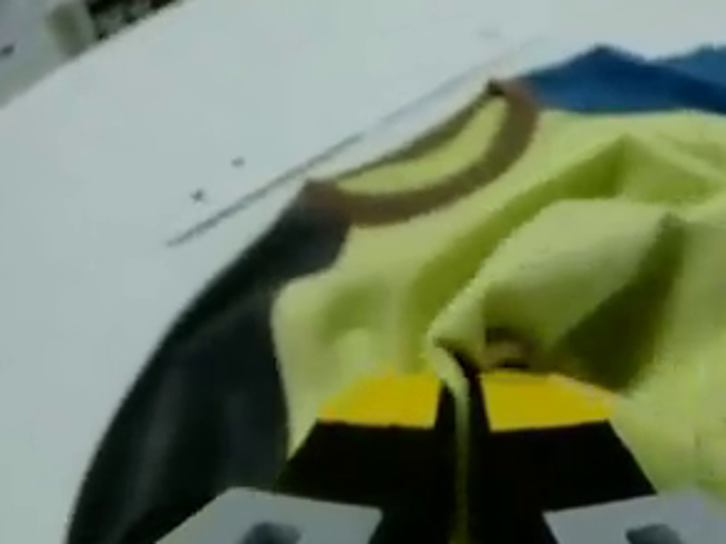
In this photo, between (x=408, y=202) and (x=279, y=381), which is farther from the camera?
(x=408, y=202)

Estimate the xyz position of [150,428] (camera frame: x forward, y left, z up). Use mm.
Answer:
(192, 85, -65)

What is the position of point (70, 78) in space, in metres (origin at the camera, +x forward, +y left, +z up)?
(0.625, 0.422, 0.237)

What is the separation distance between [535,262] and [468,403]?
4.6cm

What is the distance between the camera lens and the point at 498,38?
33.2 centimetres

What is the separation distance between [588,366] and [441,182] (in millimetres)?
124

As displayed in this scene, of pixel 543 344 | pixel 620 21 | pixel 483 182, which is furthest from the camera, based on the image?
pixel 620 21

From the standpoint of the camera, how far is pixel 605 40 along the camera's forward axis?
29.0 centimetres

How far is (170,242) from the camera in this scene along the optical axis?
28.7cm

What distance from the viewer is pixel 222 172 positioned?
31.9 centimetres

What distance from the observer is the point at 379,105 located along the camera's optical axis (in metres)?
0.317

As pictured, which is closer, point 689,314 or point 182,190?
point 689,314

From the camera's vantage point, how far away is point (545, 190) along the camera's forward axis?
18.9 cm

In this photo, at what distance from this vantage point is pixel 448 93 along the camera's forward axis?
302 millimetres

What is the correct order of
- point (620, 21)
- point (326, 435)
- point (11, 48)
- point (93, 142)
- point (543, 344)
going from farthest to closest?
point (11, 48) → point (93, 142) → point (620, 21) → point (543, 344) → point (326, 435)

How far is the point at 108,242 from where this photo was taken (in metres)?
0.309

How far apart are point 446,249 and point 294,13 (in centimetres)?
41.6

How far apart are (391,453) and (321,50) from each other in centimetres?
38.2

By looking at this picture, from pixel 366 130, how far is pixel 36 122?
48.4cm

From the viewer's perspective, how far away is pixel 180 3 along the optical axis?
71.2 cm

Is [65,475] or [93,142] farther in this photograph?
[93,142]

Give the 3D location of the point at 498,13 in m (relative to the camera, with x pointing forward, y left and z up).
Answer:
(0.361, -0.102, 0.197)
